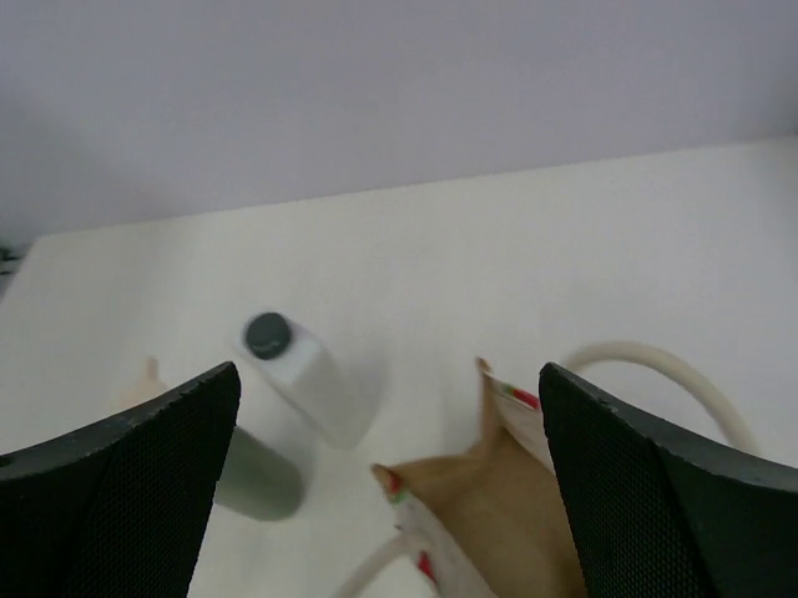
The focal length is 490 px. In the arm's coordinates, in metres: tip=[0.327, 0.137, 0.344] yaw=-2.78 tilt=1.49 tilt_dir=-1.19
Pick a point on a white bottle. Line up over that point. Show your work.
White bottle: at (306, 374)
Where the gripper would land: (470, 544)
Gap right in the image: about -0.109 m
Gap up in the image: about 0.105 m
Image right, in the arm's axes = (cos(yaw), sin(yaw)) = (cos(-2.78), sin(-2.78)) = (-0.935, -0.354)
Image up, in the arm's axes = (-sin(yaw), cos(yaw)) = (0.354, -0.935)
Move = gap right * image right + gap up * image up = -0.109 * (-0.935, -0.354) + 0.105 * (0.354, -0.935) = (0.139, -0.060) m
Goal = tip + move = (0.327, 0.137) + (0.139, -0.060) = (0.466, 0.077) m
Length of the move = sqrt(0.139^2 + (-0.060)^2) = 0.151 m
Already lined up (within 0.02 m)? 0.151 >= 0.02, so no
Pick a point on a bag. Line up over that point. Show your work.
Bag: at (524, 503)
Where the gripper would land: (470, 544)
Gap right in the image: about 0.049 m
Gap up in the image: about 0.030 m
Image right, in the arm's axes = (cos(yaw), sin(yaw)) = (cos(-2.78), sin(-2.78)) = (-0.935, -0.354)
Image up, in the arm's axes = (-sin(yaw), cos(yaw)) = (0.354, -0.935)
Move = gap right * image right + gap up * image up = 0.049 * (-0.935, -0.354) + 0.030 * (0.354, -0.935) = (-0.035, -0.045) m
Goal = tip + move = (0.327, 0.137) + (-0.035, -0.045) = (0.292, 0.092) m
Length of the move = sqrt((-0.035)^2 + (-0.045)^2) = 0.057 m
Already lined up (within 0.02 m)? 0.057 >= 0.02, so no
